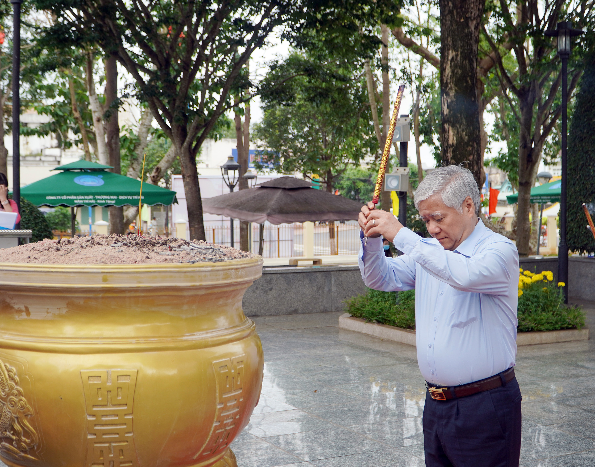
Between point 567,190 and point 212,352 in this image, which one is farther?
point 567,190

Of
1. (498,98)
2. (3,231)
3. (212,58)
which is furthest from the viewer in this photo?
(498,98)

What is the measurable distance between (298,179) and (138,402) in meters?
12.5

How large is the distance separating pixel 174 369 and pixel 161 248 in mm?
463

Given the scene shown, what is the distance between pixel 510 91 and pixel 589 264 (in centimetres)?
1016

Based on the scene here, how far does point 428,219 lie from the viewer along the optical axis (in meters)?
2.40

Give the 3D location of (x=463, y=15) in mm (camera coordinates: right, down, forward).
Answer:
(2211, -2910, 8344)

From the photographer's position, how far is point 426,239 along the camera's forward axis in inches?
89.7

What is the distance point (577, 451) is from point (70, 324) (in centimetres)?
354

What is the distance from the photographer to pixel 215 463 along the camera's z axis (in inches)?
89.4

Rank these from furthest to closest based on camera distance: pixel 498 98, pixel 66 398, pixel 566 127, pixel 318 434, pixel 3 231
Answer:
pixel 498 98 > pixel 566 127 > pixel 3 231 > pixel 318 434 > pixel 66 398

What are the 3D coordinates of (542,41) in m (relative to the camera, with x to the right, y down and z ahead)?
(5.49, -4.30, 14.03)

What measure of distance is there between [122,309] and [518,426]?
1556mm

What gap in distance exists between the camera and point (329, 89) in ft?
44.1

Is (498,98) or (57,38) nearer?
(57,38)

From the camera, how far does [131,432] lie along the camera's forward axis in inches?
74.2

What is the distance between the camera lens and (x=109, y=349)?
1.89 m

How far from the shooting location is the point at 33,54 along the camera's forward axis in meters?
12.4

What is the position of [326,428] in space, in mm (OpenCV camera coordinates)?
(212, 1434, 4602)

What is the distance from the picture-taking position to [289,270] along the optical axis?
10.5 m

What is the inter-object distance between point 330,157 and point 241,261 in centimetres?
2847

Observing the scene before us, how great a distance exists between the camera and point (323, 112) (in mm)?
20125
